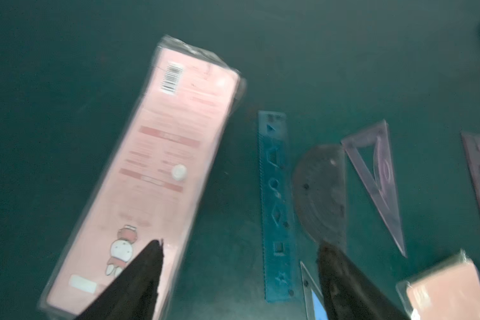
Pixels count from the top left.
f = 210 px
The translucent blue ruler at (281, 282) is positioned to the gripper's right.
Aiming the end effector at the translucent blue ruler requires, in the camera image, a move down.
Moving straight along its axis, the tool tip reaches the level of the translucent blue ruler after 45 mm.
